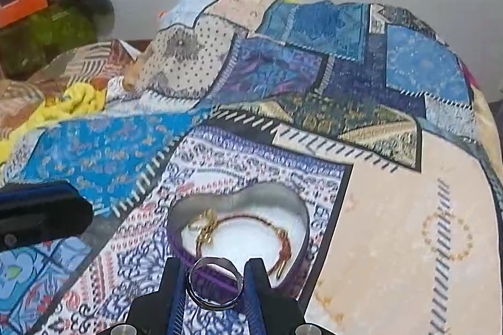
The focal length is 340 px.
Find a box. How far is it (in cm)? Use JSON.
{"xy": [258, 200], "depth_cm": 25.1}
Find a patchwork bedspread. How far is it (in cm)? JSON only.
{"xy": [393, 219], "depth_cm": 25.7}
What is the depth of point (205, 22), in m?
0.695
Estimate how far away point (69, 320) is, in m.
0.218
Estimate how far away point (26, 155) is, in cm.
41.6
